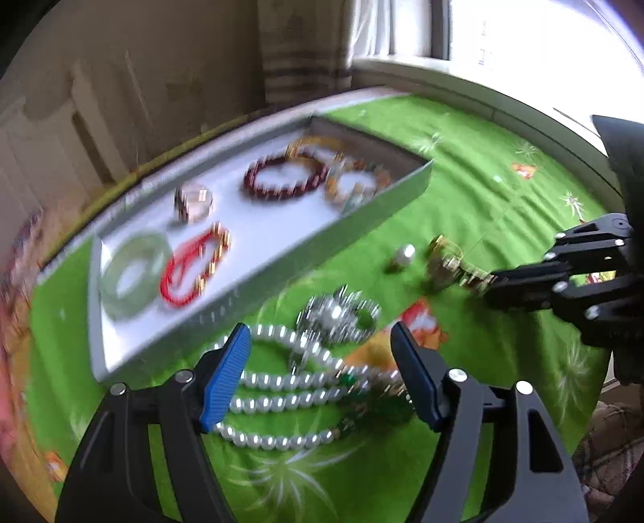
**Question:** Is the gap between the camera and the spot at column 347, row 79 smaller than 9 inches?
**Answer:** Nope

**Question:** Is the gap between the camera and the spot at column 526, row 182 smaller than 6 inches?
**Answer:** Nope

**Question:** Is the gap between the camera and the spot at column 371, row 310 smaller than 10 inches?
**Answer:** Yep

**Question:** Is the gap between the camera and the spot at column 243, row 273 smaller than 4 inches?
**Answer:** Nope

